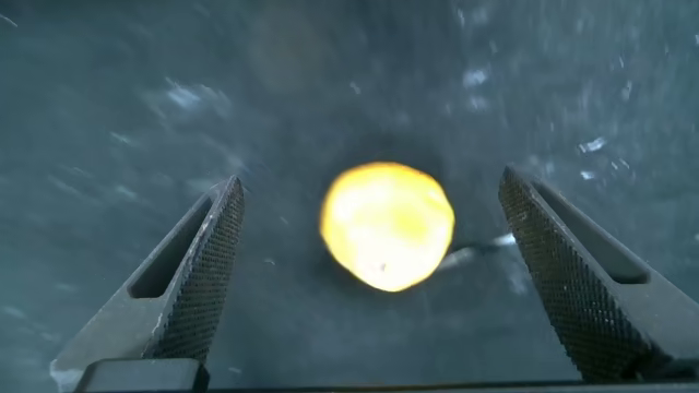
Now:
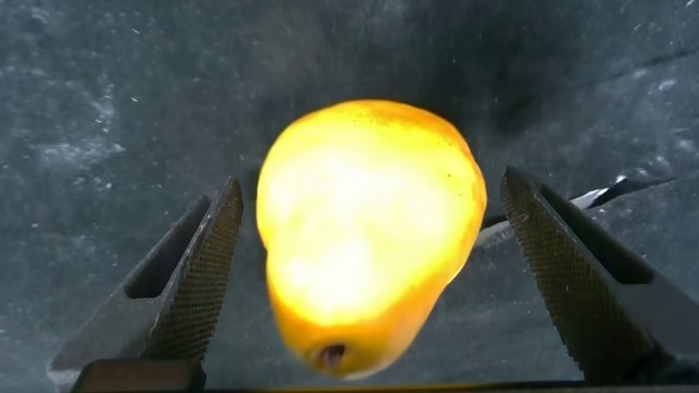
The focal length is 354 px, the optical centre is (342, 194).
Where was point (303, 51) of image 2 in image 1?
[350, 138]
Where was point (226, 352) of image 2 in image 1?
[266, 346]
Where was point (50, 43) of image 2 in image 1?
[219, 124]
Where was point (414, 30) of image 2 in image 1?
[409, 131]
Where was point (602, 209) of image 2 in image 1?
hidden
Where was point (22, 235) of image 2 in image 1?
[157, 237]
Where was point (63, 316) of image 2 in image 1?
hidden
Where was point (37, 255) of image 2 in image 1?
hidden
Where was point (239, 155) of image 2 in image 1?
[306, 193]
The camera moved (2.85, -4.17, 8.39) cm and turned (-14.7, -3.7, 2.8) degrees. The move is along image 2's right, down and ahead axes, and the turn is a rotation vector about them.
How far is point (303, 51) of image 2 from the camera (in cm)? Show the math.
Match in image 1: (350, 138)
Lens distortion: small
Corrected for the turn = (350, 138) rotated by (14.7, 3.7, -2.8) degrees = (369, 37)
Shift in x = 369 - 303 = 66 px
Pixels from centre = 369 - 342 = 27 px
Depth = (focal length * move right - pixels from centre * move ahead) / shift = (354 * 2.85 - 27 * 8.39) / 66 = (1008.9 - 226.53) / 66 = 782.37 / 66 = 11.9 cm
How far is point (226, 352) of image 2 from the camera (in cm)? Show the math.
Match in image 1: (266, 346)
Lens distortion: small
Corrected for the turn = (266, 346) rotated by (14.7, 3.7, -2.8) degrees = (299, 249)
Shift in y = 249 - 352 = -103 px
Pixels from centre = 249 - 194 = 55 px
Depth = (focal length * move down - pixels from centre * move ahead) / shift = (354 * (-4.17) - 55 * 8.39) / (-103) = (-1476.18 - 461.45) / (-103) = -1937.63 / (-103) = 18.8 cm
